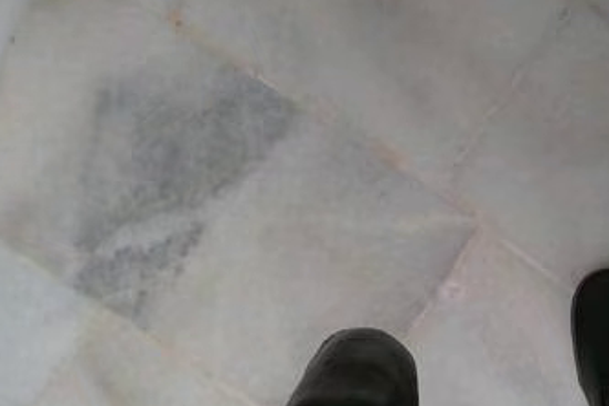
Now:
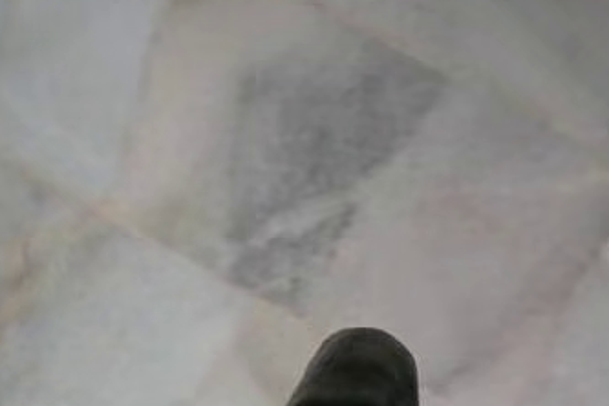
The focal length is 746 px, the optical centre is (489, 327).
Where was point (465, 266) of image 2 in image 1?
[307, 293]
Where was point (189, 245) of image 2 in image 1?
[36, 250]
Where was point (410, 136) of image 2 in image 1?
[261, 161]
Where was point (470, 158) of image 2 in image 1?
[318, 188]
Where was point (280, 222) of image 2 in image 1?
[129, 234]
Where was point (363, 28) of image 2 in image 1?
[220, 51]
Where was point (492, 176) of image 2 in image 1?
[338, 208]
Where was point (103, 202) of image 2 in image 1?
out of view
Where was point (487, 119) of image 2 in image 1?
[336, 152]
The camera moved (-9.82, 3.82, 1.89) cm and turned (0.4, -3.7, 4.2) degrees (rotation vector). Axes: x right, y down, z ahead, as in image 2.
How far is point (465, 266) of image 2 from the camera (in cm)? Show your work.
Same point in image 1: (307, 293)
Lens distortion: small
Corrected for the turn = (307, 293) rotated by (-0.4, 3.7, -4.2) degrees = (356, 310)
Disparity in x = 356 - 465 = -109 px
Pixels from centre = 356 - 489 = -133 px
Depth = (focal length · move right - pixels from centre · move ahead) / disparity = (746 · (-9.82) - (-133) · 1.89) / (-109) = (-7325.72 - (-251.37)) / (-109) = -7074.35 / (-109) = 64.9 cm
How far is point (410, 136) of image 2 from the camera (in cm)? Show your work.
Same point in image 1: (261, 161)
Lens distortion: small
Corrected for the turn = (261, 161) rotated by (-0.4, 3.7, -4.2) degrees = (302, 184)
Disparity in x = 302 - 410 = -108 px
Pixels from centre = 302 - 489 = -187 px
Depth = (focal length · move right - pixels from centre · move ahead) / disparity = (746 · (-9.82) - (-187) · 1.89) / (-108) = (-7325.72 - (-353.43)) / (-108) = -6972.29 / (-108) = 64.6 cm
